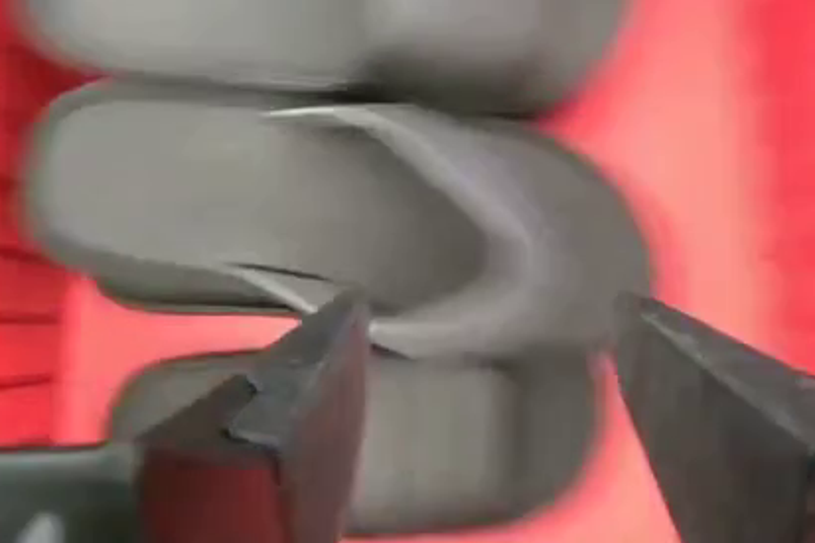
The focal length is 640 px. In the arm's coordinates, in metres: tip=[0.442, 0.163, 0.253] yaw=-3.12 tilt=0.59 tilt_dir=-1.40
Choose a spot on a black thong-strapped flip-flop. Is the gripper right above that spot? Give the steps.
Black thong-strapped flip-flop: at (332, 204)
Where the gripper would land: (500, 338)
Gap right in the image ~ -0.071 m
Gap up in the image ~ 0.058 m
Image right, in the arm's axes = (cos(yaw), sin(yaw)) = (cos(-3.12), sin(-3.12)) = (-1.000, -0.022)
Image up, in the arm's axes = (-sin(yaw), cos(yaw)) = (0.022, -1.000)
Move = gap right * image right + gap up * image up = -0.071 * (-1.000, -0.022) + 0.058 * (0.022, -1.000) = (0.072, -0.056) m
New position = tip + move = (0.442, 0.163) + (0.072, -0.056) = (0.514, 0.107) m
Length of the move = sqrt(0.072**2 + (-0.056)**2) = 0.091 m
Lined up (within 0.02 m)? 0.091 >= 0.02, so no
